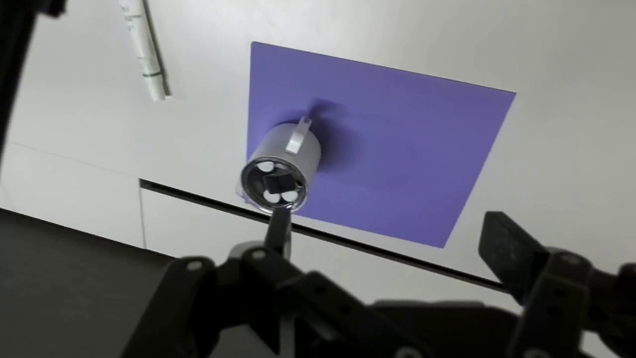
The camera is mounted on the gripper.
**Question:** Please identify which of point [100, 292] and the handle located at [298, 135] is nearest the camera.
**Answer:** The handle located at [298, 135] sits closer.

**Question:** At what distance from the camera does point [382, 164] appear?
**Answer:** Roughly 0.512 m.

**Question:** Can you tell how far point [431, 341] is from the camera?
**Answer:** 0.084 m from the camera.

